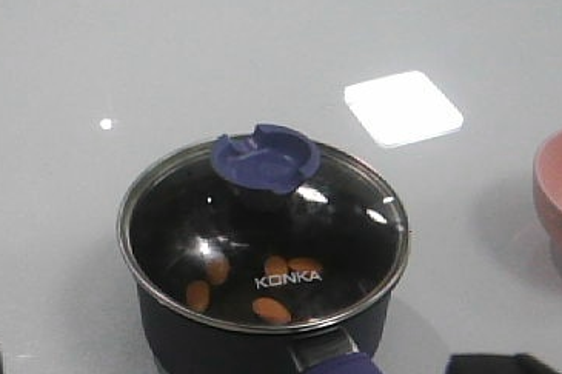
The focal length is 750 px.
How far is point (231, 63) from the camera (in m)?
0.73
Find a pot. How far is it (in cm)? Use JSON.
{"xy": [319, 250], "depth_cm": 41.3}
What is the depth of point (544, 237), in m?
0.56
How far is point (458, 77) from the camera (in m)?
0.71
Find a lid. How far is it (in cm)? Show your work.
Pixel: (284, 257)
Opposite edges: (119, 228), (407, 228)
Apparent size = 407 − 119 = 288 px
Actual size ≈ 16.7 cm
Depth = focal length × actual size / apparent size = 750 × 16.7 / 288 = 43.5 cm
